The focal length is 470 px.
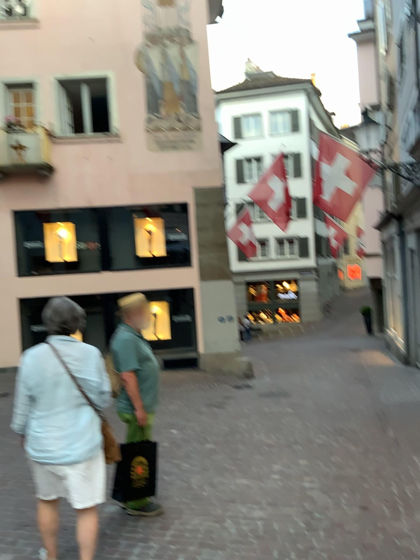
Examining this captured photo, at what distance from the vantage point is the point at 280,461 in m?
4.92

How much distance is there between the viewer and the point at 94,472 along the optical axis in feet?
8.71

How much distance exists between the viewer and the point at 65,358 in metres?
2.62

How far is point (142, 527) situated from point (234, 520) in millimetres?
698

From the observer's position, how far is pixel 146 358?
3.76 m

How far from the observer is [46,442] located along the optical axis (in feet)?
8.46

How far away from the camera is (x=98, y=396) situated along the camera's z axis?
2691 mm

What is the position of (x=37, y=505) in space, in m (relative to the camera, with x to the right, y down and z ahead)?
(-1.03, 1.39, 2.81)

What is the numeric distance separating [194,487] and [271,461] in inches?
39.9

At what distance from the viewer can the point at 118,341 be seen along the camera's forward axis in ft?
12.3

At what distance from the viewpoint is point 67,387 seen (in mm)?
2592

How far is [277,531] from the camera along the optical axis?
3.39 meters

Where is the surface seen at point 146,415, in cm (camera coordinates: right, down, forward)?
(-50, 112, 370)

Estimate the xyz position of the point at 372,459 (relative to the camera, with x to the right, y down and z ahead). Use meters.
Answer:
(1.71, 1.95, 4.89)
